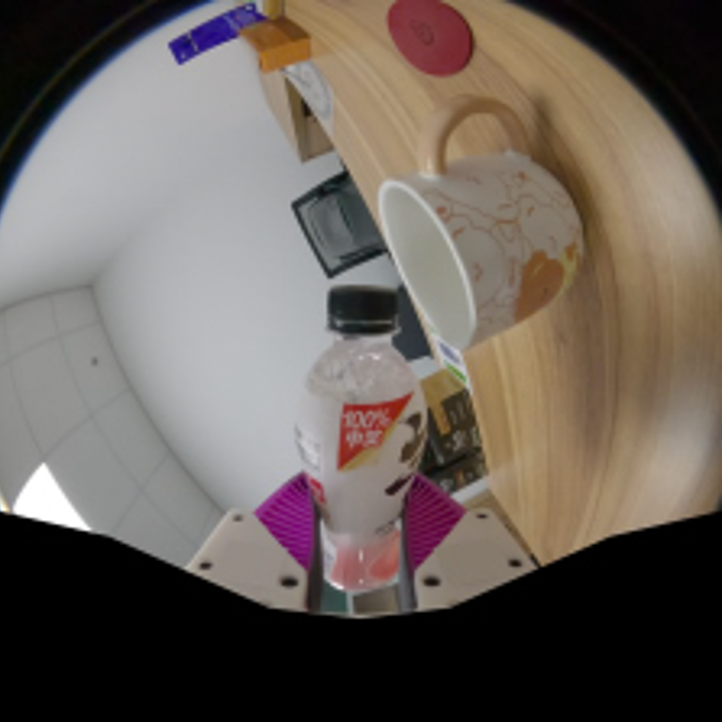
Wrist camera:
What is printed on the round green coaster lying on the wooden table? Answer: The round, coaster-like item on the table is red, not green.
What depth would a depth sensor at the camera report for pixel (176,286) in m? Answer: 1.48
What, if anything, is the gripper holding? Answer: It is holding a clear plastic bottle with a black cap.
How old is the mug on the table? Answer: Can't tell from the photo.
distance from camera to the loop handle at (435,134) in m? Answer: 0.07
Of pixel (234,496) and pixel (484,247), which has the smaller depth? Answer: pixel (484,247)
